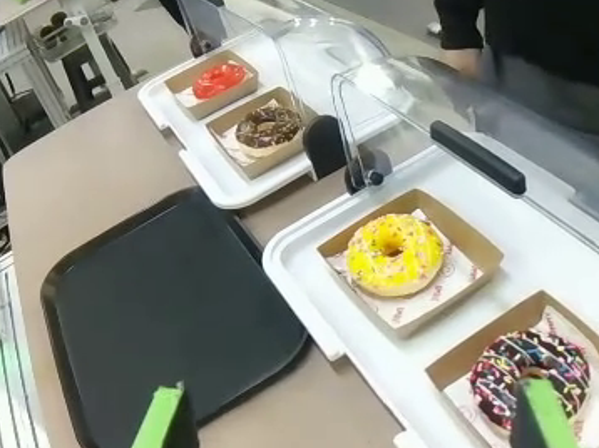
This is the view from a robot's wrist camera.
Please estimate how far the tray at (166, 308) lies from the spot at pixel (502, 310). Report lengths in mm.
357 millimeters
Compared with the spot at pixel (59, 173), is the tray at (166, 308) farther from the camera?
no
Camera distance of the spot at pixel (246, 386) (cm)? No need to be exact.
54 centimeters
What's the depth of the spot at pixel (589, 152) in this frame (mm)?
386 millimeters
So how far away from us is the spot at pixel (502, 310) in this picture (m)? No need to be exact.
0.52 meters
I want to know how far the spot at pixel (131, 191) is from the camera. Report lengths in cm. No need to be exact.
85 centimeters
